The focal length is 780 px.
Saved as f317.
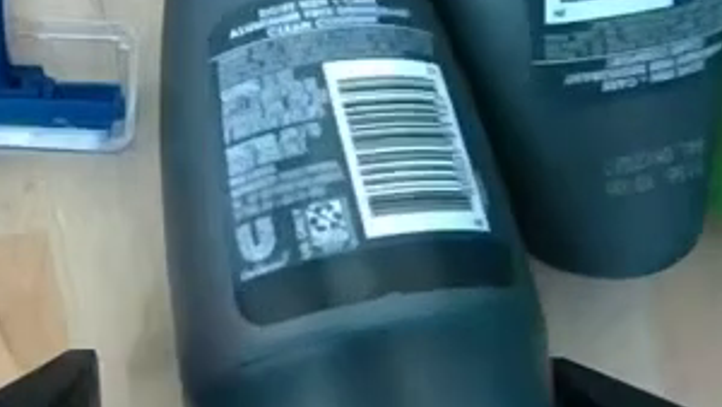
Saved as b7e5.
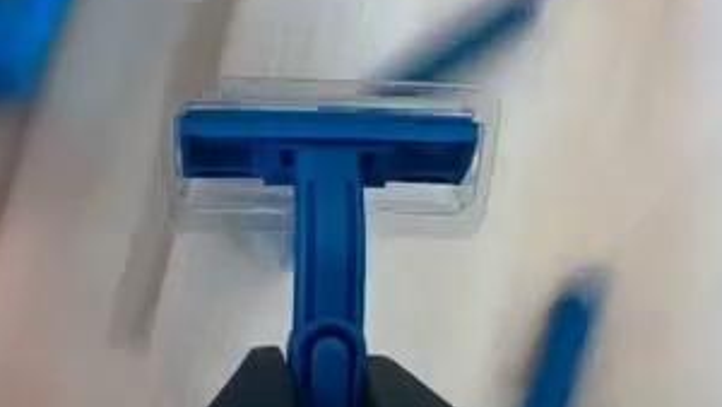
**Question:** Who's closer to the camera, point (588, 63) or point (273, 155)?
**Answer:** Going with point (273, 155).

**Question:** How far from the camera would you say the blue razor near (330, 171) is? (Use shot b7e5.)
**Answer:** 10.9 cm.

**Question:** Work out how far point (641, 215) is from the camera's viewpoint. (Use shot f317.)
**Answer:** 10.9 cm from the camera.

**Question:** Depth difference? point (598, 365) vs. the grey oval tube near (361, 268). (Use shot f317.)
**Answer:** Roughly 4.3 cm.

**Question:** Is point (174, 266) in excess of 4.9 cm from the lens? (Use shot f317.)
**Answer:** Yes

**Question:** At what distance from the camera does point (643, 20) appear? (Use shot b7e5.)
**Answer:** Point (643, 20) sits about 24.6 cm away.

